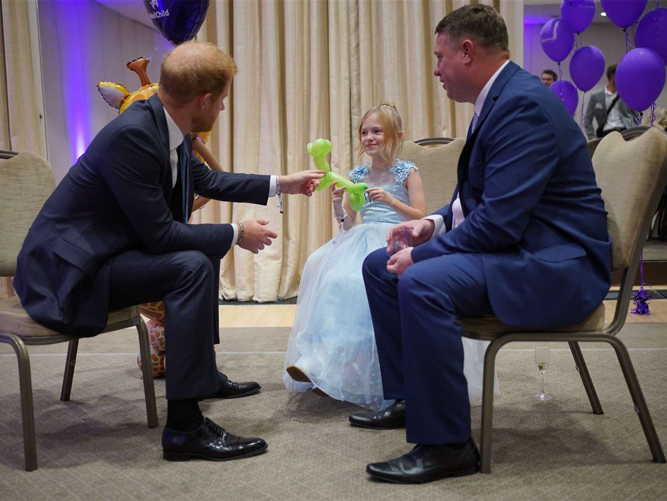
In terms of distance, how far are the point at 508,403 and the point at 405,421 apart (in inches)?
19.6

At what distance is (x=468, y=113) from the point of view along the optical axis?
14.9 feet

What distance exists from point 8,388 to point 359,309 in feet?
5.17

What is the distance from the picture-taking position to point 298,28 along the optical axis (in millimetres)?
4625

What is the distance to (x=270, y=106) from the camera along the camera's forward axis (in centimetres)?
468

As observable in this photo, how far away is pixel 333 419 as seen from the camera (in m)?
2.36

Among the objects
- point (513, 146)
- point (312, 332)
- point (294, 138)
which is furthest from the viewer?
point (294, 138)

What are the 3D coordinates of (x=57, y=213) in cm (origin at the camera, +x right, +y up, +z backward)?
(-87, 12, -204)

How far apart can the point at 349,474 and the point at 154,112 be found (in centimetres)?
126

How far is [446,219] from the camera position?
2.23m

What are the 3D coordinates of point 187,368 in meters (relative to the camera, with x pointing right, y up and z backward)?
(-0.44, -0.35, -1.96)

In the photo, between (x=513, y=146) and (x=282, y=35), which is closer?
(x=513, y=146)

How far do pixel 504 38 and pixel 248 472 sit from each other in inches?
59.1

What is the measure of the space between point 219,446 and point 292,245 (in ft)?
9.33

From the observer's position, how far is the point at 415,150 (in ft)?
10.0

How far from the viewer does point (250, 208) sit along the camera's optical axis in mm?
4777

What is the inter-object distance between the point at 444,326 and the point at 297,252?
10.3 feet

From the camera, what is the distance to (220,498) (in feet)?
5.72

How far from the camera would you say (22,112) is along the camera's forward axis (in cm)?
491

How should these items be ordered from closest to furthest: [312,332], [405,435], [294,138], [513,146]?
[513,146], [405,435], [312,332], [294,138]

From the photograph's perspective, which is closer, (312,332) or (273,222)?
(312,332)

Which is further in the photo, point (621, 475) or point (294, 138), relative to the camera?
point (294, 138)

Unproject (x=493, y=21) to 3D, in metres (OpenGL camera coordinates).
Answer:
(0.47, 0.68, -1.92)
